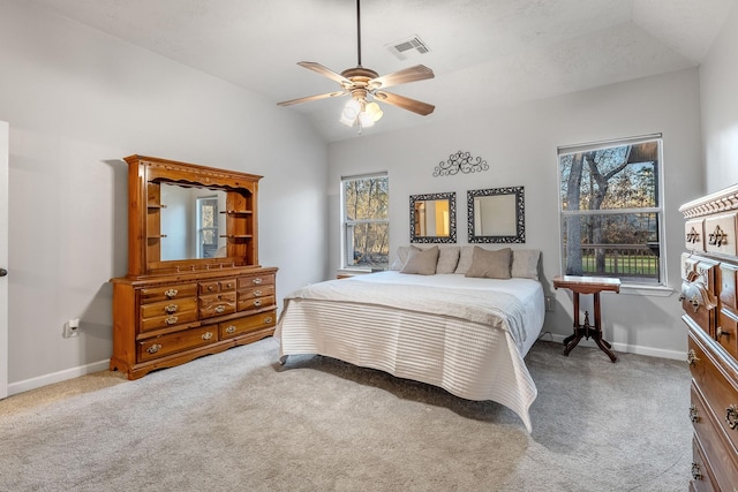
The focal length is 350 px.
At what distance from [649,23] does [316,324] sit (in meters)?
3.77

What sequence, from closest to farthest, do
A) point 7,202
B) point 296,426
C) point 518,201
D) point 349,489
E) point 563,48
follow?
point 349,489 → point 296,426 → point 7,202 → point 563,48 → point 518,201

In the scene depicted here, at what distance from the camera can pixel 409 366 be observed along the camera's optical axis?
97.0 inches

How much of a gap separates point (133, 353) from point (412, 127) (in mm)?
4069

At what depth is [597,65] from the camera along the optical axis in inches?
134

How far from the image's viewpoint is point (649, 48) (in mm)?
3145

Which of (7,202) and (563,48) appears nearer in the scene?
(7,202)

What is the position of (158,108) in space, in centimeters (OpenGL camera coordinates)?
(-211, 138, -349)

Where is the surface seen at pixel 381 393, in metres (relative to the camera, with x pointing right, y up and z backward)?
(0.09, -1.09, -2.56)

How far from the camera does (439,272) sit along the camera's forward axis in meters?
4.24

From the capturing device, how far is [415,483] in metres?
1.62

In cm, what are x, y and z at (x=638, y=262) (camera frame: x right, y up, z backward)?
(276, -17, -357)

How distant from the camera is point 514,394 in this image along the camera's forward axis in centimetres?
204

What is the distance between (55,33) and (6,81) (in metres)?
0.56

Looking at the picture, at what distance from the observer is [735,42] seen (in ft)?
7.79

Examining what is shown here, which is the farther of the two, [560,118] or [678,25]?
[560,118]

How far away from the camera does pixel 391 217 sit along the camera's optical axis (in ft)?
16.4

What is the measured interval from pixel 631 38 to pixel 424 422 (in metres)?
3.70

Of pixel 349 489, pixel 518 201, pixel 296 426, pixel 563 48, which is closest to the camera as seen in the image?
pixel 349 489

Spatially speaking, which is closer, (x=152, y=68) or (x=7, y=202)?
(x=7, y=202)

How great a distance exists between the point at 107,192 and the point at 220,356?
182 cm

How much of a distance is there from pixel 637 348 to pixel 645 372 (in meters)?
0.60

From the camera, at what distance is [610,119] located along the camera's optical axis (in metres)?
3.55
